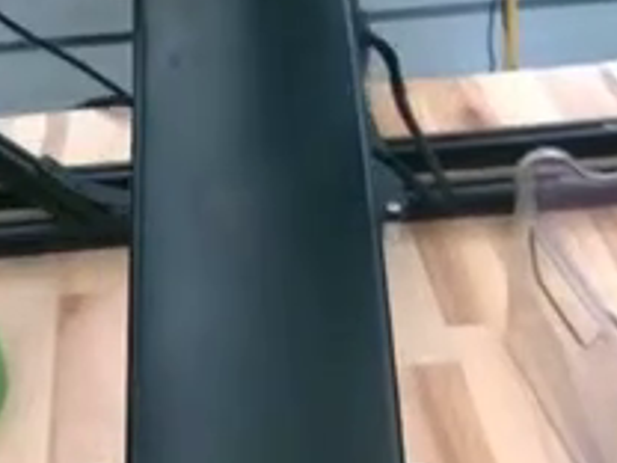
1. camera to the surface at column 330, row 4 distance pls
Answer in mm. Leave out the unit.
133
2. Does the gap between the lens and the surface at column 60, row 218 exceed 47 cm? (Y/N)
Y.
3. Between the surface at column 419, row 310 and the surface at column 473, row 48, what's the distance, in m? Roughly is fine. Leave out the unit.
2.21
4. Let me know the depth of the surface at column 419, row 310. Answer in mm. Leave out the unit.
593
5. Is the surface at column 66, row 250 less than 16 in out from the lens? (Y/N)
N.
